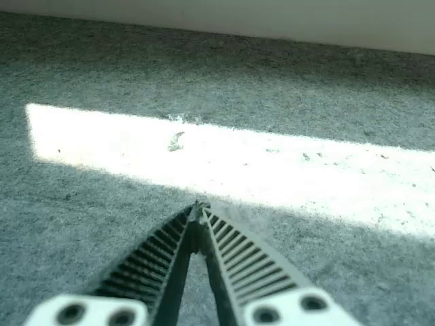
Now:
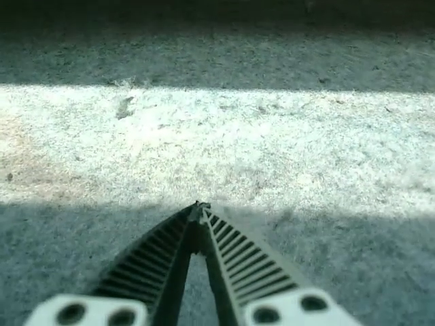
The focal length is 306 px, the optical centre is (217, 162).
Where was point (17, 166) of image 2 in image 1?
[75, 187]
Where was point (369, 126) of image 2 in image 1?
[414, 185]
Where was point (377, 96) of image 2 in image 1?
[423, 154]
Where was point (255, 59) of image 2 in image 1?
[302, 105]
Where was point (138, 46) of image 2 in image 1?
[192, 83]
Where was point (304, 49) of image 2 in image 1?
[351, 99]
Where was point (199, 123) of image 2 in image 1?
[244, 164]
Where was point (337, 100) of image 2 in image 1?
[381, 155]
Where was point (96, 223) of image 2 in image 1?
hidden
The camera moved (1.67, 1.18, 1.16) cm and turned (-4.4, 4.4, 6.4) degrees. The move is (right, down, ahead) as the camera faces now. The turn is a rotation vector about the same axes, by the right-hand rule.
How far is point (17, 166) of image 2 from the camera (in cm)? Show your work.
In image 1: (75, 187)
Lens distortion: small
Corrected for the turn = (75, 187) rotated by (4.4, -4.4, -6.4) degrees = (49, 182)
Shift in x = 49 - 17 = 32 px
Pixels from centre = 49 - 217 = -168 px
Depth = (focal length · move right - pixels from centre · move ahead) / shift = (306 · 1.67 - (-168) · 1.16) / 32 = (511.02 - (-194.88)) / 32 = 705.9 / 32 = 22.1 cm
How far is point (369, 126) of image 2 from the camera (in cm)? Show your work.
In image 1: (414, 185)
Lens distortion: small
Corrected for the turn = (414, 185) rotated by (4.4, -4.4, -6.4) degrees = (382, 141)
Shift in y = 141 - 126 = 15 px
Pixels from centre = 141 - 162 = -21 px
Depth = (focal length · move down - pixels from centre · move ahead) / shift = (306 · 1.18 - (-21) · 1.16) / 15 = (361.08 - (-24.36)) / 15 = 385.44 / 15 = 25.7 cm
